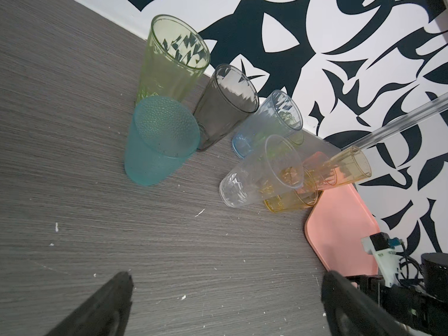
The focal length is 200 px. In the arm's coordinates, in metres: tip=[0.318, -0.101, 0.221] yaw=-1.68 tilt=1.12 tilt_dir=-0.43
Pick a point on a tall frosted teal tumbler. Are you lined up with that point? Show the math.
Tall frosted teal tumbler: at (159, 153)
Going straight down, the gripper lands at: (128, 296)
Offset right in the picture ≈ -0.019 m (measured in the arm's xy plane; from this camera angle, the point appears right of the landing spot)
Offset up in the picture ≈ 0.122 m
Picture right, in the arm's axes = (cos(yaw), sin(yaw)) = (cos(-1.68), sin(-1.68)) = (-0.109, -0.994)
Picture up, in the arm's axes = (-sin(yaw), cos(yaw)) = (0.994, -0.109)
Move = offset right × picture right + offset up × picture up = -0.019 × (-0.109, -0.994) + 0.122 × (0.994, -0.109) = (0.123, 0.006) m
Goal = tip + move = (0.318, -0.101) + (0.123, 0.006) = (0.441, -0.095) m
Length of the move = √(0.123² + 0.006²) = 0.123 m
Lined up (within 0.02 m)? 0.123 ≥ 0.02, so no
